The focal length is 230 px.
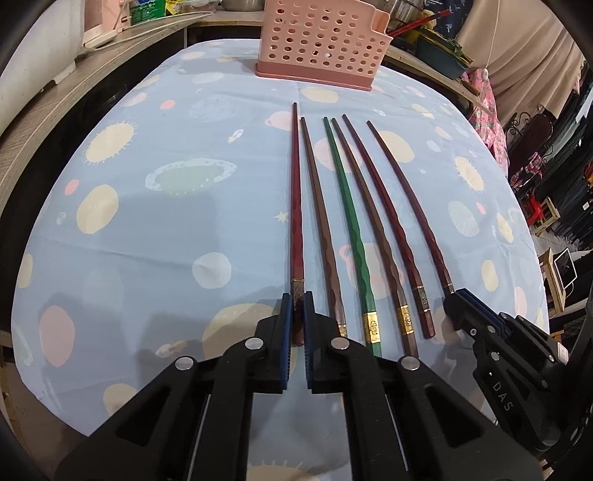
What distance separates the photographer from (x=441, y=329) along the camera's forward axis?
139 millimetres

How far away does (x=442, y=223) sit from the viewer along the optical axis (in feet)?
0.618

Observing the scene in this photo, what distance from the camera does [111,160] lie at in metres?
0.152

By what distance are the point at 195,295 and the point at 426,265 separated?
17.0 centimetres

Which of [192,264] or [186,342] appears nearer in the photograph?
[186,342]

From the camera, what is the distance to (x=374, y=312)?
0.439 ft

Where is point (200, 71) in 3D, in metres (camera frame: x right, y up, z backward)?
(-0.143, 0.250, -0.247)

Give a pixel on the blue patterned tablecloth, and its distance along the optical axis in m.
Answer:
(148, 241), 0.131 m

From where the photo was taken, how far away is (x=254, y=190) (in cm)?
16.3

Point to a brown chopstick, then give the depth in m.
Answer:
(322, 229), 0.157 m

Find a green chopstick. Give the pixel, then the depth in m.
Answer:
[352, 237], 0.159 m

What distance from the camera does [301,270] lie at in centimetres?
14.1

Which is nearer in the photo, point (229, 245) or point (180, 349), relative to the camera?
point (180, 349)

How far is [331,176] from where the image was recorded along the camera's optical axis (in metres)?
0.184

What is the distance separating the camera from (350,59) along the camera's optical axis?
0.248 m

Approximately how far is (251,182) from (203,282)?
0.083 meters

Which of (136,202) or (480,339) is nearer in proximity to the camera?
(480,339)

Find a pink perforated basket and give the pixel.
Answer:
(318,41)

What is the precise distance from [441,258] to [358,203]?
0.282 ft

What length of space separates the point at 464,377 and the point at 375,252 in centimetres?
13.6

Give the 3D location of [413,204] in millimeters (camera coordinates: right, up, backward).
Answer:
(106, 32, -188)
